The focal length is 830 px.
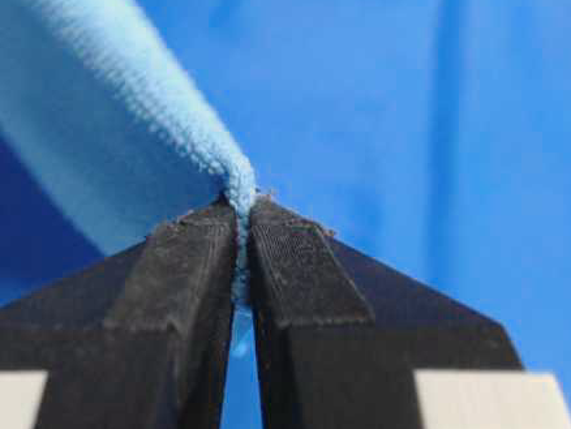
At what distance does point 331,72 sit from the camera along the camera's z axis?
0.345 m

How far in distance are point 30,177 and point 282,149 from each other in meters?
0.097

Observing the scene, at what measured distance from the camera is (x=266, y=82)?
0.336 meters

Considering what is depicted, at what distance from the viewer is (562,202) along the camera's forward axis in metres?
0.353

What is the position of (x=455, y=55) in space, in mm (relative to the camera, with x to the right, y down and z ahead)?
(74, -69, 364)

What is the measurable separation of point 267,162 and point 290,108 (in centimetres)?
2.6

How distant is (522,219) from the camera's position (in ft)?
1.138

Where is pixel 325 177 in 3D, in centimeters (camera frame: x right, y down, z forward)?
(1.6, -1.4, 33.0)

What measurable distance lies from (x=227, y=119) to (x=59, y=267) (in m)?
0.192

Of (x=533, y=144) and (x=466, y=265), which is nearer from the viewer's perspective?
(x=466, y=265)

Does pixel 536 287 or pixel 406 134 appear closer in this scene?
pixel 536 287

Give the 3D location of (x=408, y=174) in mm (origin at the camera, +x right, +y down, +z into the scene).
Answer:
(50, -17, 342)

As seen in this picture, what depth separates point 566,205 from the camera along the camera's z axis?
0.353 meters

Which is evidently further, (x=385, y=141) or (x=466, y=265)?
(x=385, y=141)

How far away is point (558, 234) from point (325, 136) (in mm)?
105

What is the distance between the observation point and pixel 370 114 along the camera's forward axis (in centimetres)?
34.5

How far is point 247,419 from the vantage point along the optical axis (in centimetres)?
29.4

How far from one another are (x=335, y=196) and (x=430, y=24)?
0.095 m

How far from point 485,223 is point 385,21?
0.316ft

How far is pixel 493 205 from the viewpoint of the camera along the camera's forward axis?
1.135 ft

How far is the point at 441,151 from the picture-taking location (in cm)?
34.8
